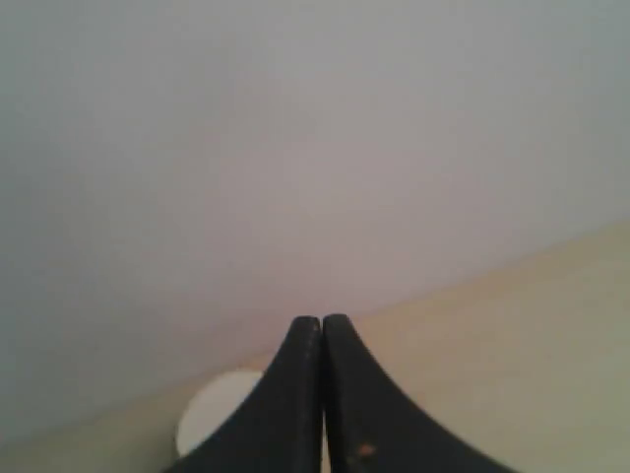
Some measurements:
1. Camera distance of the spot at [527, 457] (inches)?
16.9 in
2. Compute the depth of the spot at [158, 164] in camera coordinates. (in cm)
50.4 cm
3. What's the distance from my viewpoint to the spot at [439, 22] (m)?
0.445 m
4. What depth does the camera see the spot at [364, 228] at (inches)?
22.0 in
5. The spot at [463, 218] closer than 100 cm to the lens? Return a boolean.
true
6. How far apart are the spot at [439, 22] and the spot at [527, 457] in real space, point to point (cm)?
39.6 cm
